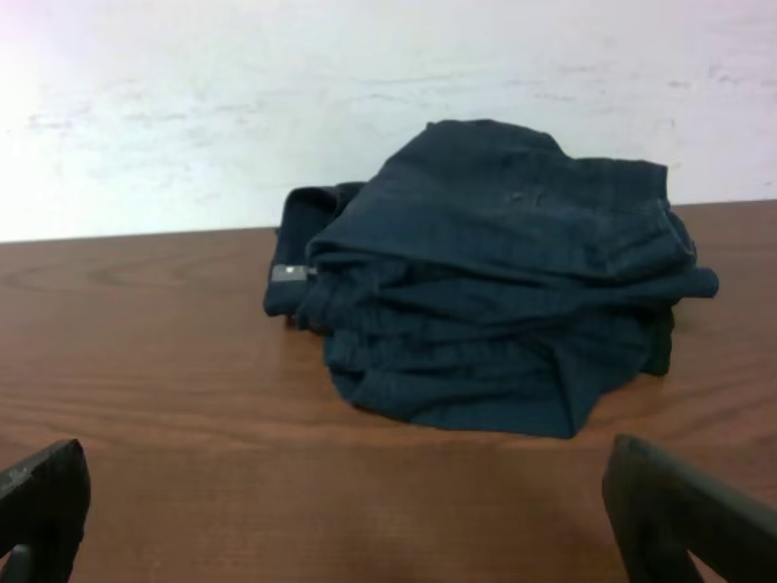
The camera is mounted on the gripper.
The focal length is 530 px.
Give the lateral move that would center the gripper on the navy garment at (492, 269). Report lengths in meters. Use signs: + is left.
-0.097

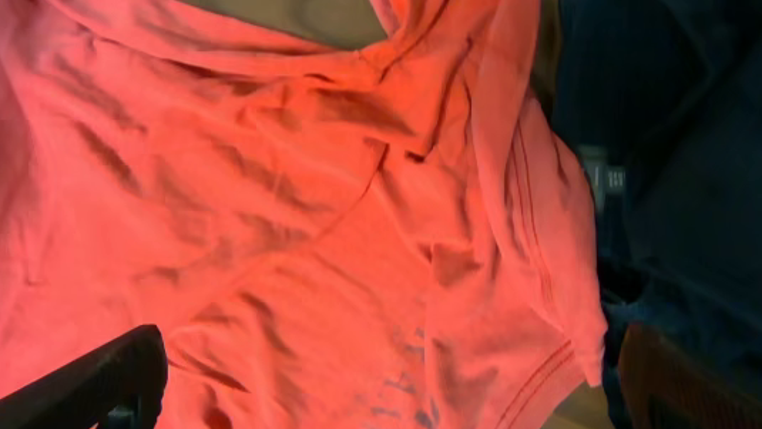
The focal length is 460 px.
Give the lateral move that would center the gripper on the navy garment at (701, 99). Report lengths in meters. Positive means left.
-0.159

